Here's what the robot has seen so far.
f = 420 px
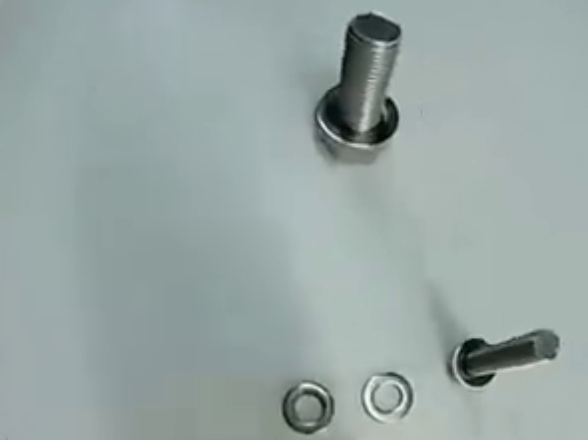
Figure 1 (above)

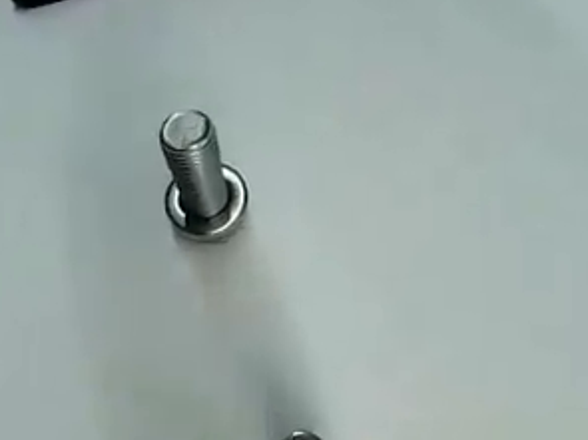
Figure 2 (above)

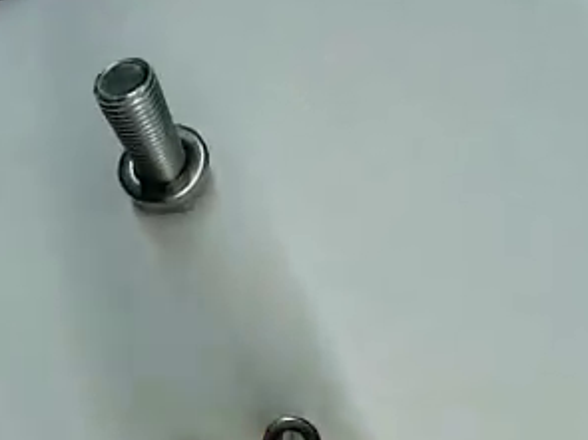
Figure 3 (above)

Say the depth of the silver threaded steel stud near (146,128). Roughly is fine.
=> 13 centimetres
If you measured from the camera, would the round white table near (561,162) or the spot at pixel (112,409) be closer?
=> The spot at pixel (112,409)
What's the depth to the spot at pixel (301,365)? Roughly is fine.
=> 15 centimetres
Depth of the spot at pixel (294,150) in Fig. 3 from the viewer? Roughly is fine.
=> 18 centimetres
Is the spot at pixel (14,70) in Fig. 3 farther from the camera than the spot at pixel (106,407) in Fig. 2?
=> Yes
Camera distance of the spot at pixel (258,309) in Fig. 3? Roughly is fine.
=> 16 centimetres
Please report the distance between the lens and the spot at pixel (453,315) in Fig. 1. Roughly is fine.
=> 16 centimetres
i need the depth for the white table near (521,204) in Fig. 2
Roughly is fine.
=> 21 centimetres
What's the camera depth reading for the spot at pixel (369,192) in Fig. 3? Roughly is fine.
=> 18 centimetres
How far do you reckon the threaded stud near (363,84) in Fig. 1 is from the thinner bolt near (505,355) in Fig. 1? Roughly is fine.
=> 11 centimetres
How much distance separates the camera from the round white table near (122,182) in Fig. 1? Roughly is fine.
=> 19 centimetres
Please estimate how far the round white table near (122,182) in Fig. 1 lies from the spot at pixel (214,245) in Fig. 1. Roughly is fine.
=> 6 centimetres
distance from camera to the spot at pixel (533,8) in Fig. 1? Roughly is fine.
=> 25 centimetres
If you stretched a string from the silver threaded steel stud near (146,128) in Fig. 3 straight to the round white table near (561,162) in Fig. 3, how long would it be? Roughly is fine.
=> 20 centimetres
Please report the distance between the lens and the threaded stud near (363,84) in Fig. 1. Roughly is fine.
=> 15 centimetres
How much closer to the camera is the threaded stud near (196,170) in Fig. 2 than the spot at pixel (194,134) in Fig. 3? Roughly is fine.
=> 2 centimetres
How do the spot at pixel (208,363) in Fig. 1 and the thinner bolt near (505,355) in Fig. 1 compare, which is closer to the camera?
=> The thinner bolt near (505,355) in Fig. 1
